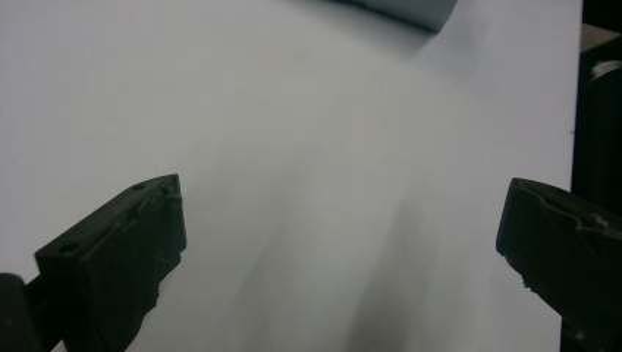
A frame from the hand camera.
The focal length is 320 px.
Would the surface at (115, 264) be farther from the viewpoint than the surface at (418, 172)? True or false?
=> False.
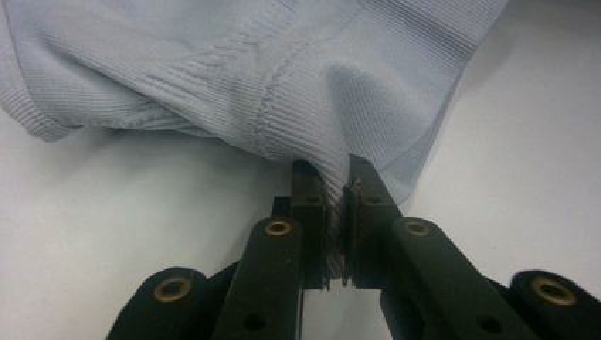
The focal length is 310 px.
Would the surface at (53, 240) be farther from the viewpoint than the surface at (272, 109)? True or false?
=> True.
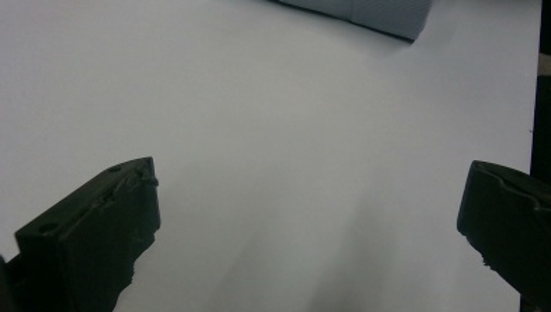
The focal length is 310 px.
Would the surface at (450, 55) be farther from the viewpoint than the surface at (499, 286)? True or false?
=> True.
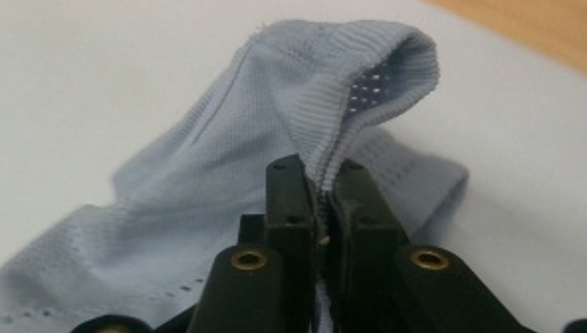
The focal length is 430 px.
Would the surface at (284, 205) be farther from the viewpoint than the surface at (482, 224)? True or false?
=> False.
